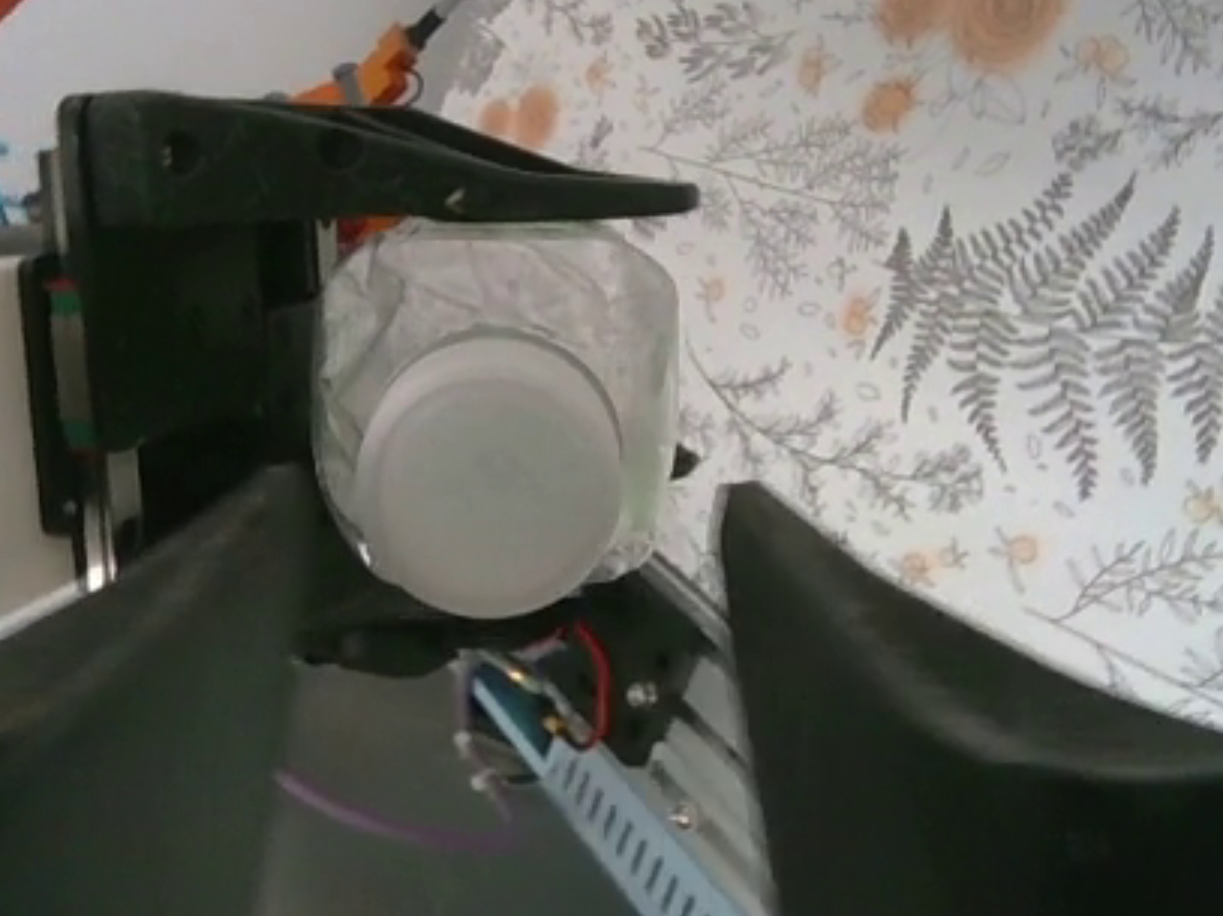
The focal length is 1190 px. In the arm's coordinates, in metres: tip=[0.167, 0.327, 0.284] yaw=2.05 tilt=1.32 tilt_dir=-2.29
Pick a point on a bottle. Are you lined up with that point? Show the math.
Bottle: at (497, 394)
Going straight down, the gripper lands at: (511, 498)
Offset right in the image: about 0.013 m
Offset up in the image: about 0.010 m
Image right, in the arm's axes = (cos(yaw), sin(yaw)) = (cos(2.05), sin(2.05)) = (-0.461, 0.887)
Image up, in the arm's axes = (-sin(yaw), cos(yaw)) = (-0.887, -0.461)
Move = offset right * image right + offset up * image up = 0.013 * (-0.461, 0.887) + 0.010 * (-0.887, -0.461) = (-0.015, 0.007) m
New position = tip + move = (0.167, 0.327) + (-0.015, 0.007) = (0.152, 0.334) m
Length of the move = sqrt((-0.015)^2 + 0.007^2) = 0.017 m
Lined up (within 0.02 m)? 0.017 < 0.02, so yes
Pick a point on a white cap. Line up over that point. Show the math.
White cap: at (491, 479)
Going straight down, the gripper lands at: (511, 498)
Offset right in the image: about 0.009 m
Offset up in the image: about 0.001 m
Image right, in the arm's axes = (cos(yaw), sin(yaw)) = (cos(2.05), sin(2.05)) = (-0.461, 0.887)
Image up, in the arm's axes = (-sin(yaw), cos(yaw)) = (-0.887, -0.461)
Move = offset right * image right + offset up * image up = 0.009 * (-0.461, 0.887) + 0.001 * (-0.887, -0.461) = (-0.005, 0.008) m
New position = tip + move = (0.167, 0.327) + (-0.005, 0.008) = (0.162, 0.335) m
Length of the move = sqrt((-0.005)^2 + 0.008^2) = 0.009 m
Lined up before moving (within 0.02 m)? 0.009 < 0.02, so yes
